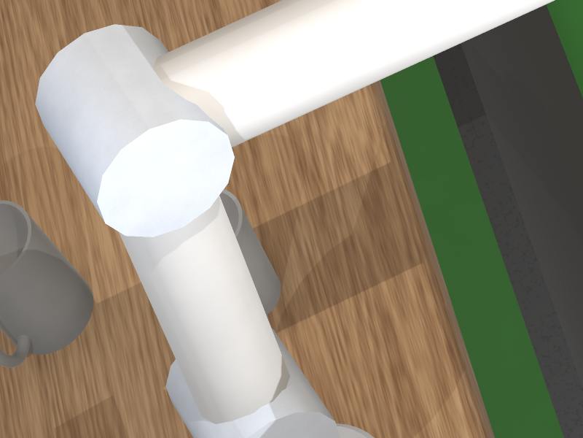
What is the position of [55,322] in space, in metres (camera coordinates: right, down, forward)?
(-0.187, 0.081, 1.906)

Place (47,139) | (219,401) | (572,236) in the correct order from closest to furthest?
(219,401)
(572,236)
(47,139)

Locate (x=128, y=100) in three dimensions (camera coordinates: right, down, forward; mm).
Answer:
(-92, -67, 1365)

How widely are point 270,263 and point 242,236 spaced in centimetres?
7.0

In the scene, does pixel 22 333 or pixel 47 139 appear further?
pixel 47 139

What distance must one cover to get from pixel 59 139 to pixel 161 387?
0.504 metres

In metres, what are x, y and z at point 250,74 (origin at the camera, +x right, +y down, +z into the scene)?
(-0.023, -0.082, 1.374)

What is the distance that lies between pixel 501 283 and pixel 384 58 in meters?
1.536

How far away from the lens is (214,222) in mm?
1453

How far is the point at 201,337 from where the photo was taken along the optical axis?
4.959 ft

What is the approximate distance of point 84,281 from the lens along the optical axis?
6.379 feet

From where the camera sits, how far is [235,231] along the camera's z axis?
1.859 m

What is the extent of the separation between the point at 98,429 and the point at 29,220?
17.0 centimetres

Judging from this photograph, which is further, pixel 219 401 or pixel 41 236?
pixel 41 236

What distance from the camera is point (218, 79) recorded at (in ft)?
4.511

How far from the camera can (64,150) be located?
1396mm

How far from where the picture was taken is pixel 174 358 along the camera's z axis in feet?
6.174

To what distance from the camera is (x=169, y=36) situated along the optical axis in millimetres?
2069

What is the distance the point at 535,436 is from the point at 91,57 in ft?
4.808

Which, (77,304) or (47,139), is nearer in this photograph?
(77,304)

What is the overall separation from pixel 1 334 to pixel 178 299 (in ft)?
1.674

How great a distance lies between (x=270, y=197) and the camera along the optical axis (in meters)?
1.932

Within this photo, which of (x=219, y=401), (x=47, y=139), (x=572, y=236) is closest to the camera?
(x=219, y=401)
